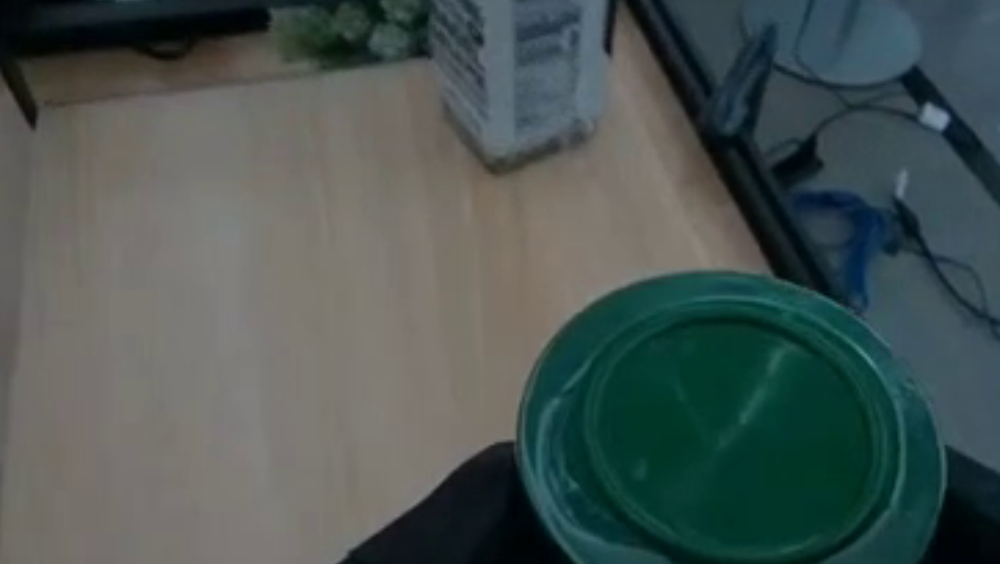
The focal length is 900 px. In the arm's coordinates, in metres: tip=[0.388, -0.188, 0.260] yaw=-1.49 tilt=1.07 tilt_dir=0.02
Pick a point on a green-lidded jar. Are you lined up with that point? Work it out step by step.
Green-lidded jar: at (725, 490)
Going straight down, the gripper lands at: (720, 478)
Gap right in the image ≈ -0.003 m
Gap up in the image ≈ -0.012 m
Image right, in the arm's axes = (cos(yaw), sin(yaw)) = (cos(-1.49), sin(-1.49)) = (0.081, -0.997)
Image up, in the arm's axes = (-sin(yaw), cos(yaw)) = (0.997, 0.081)
Move = gap right × image right + gap up × image up = -0.003 × (0.081, -0.997) + (-0.012) × (0.997, 0.081) = (-0.012, 0.002) m
Goal = tip + move = (0.388, -0.188) + (-0.012, 0.002) = (0.376, -0.186) m
Distance to move = √((-0.012)² + 0.002²) = 0.012 m
Lined up (within 0.02 m)? 0.012 < 0.02, so yes
